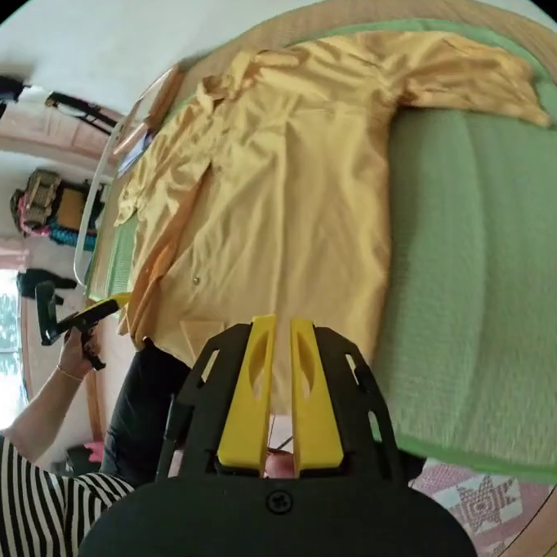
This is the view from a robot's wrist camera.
From where the camera sits, does the surface at (264,193) lie nearer than the surface at (245,421)?
No
What depth does the camera see the surface at (102,414) at, in m?
Relative to the camera, the surface at (102,414) sits at a depth of 2.195 m.
Estimate the real-world distance between the surface at (195,212) and the surface at (434,433). Use m.
The vector from the surface at (195,212) to the surface at (434,433) has a length of 0.517 m.
Can you tell if the surface at (434,433) is closer to the camera than the surface at (195,212)?
Yes
0.14 m: is the surface at (391,183) farther than that from the camera?
Yes
Estimate depth: the surface at (143,432). Use m.
The camera is separated from the surface at (143,432) by 0.348 m.
